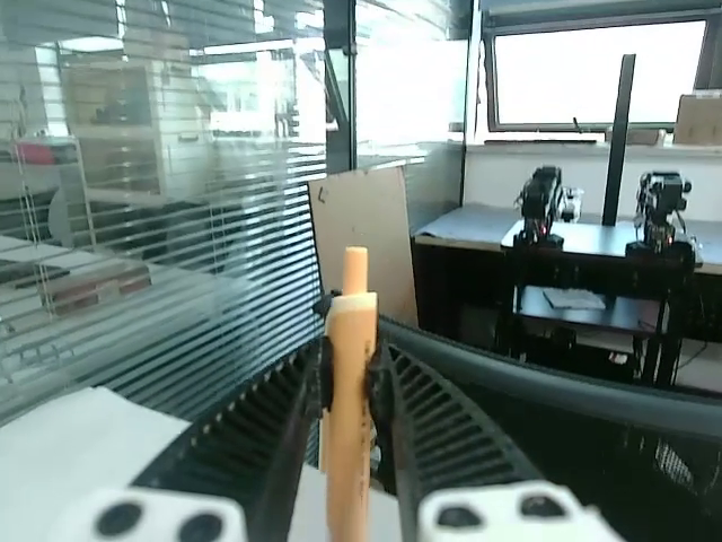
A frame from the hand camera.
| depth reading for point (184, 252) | 87.2 cm |
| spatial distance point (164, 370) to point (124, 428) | 29.5 cm |
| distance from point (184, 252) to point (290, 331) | 34.8 cm |
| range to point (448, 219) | 179.6 cm |
